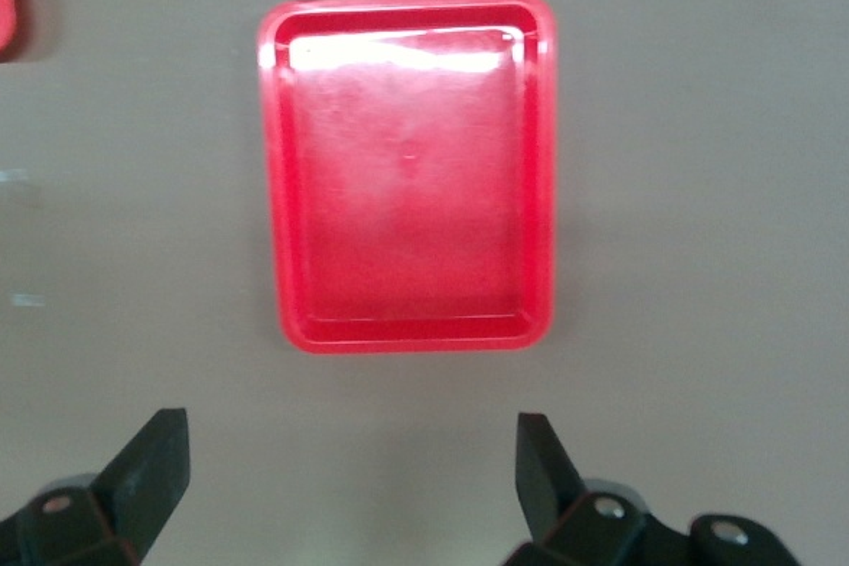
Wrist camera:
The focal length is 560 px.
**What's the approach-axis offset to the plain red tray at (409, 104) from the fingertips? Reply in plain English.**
38.9cm from the fingertips.

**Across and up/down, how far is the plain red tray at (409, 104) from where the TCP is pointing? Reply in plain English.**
Needs 2.8cm to the right and 12.8cm up to point at the plain red tray at (409, 104).

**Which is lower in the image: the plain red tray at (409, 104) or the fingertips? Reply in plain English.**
In the image, the fingertips appear lower than the plain red tray at (409, 104).

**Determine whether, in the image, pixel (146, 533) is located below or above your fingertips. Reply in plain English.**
In the image, pixel (146, 533) is below the fingertips.

